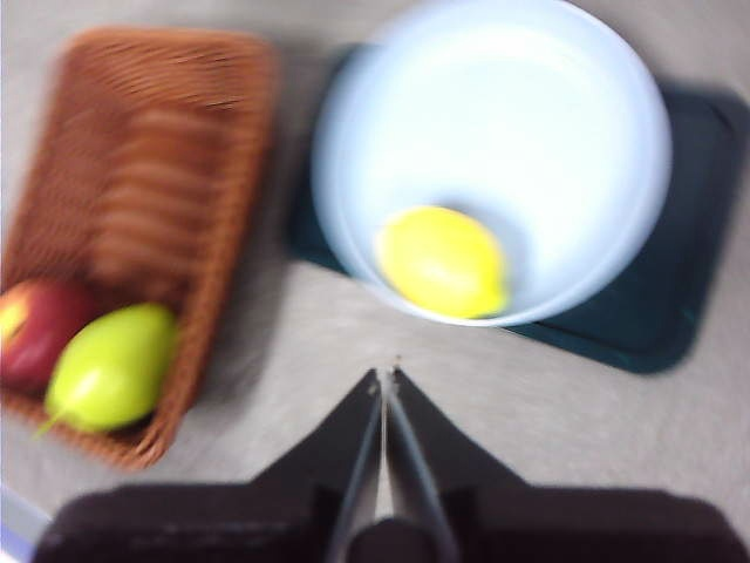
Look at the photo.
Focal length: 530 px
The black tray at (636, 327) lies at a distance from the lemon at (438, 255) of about 11.5 centimetres.
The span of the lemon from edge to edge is 6.9 centimetres.
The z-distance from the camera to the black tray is 28.6 centimetres.
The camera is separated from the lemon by 27.4 centimetres.
